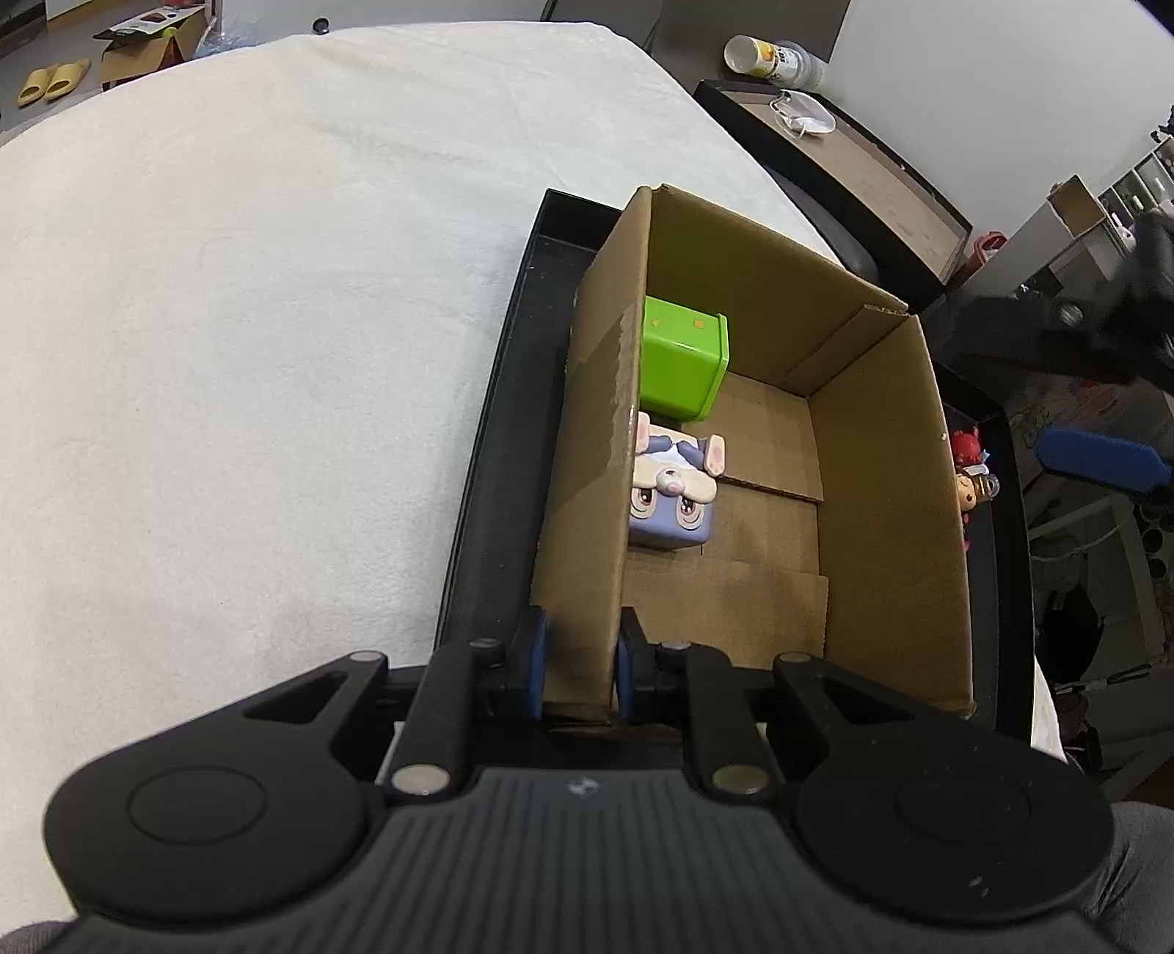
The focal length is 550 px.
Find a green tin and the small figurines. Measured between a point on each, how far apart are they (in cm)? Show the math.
Green tin: pixel (679, 357), depth ≈ 21.3 cm
Small figurines: pixel (969, 470), depth ≈ 32.1 cm
Offset across the image ≈ 24.4 cm
Depth offset = 32.1 - 21.3 = 10.8 cm
Total distance = √(offset across the image² + depth offset²) = √(24.4² + 10.8²) = 26.7 cm
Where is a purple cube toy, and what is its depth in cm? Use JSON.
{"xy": [672, 489], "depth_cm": 20.0}
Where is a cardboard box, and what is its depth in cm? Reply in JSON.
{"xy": [881, 470], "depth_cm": 22.4}
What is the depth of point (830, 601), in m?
0.240
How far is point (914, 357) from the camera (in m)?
0.211
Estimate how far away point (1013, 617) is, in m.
0.308
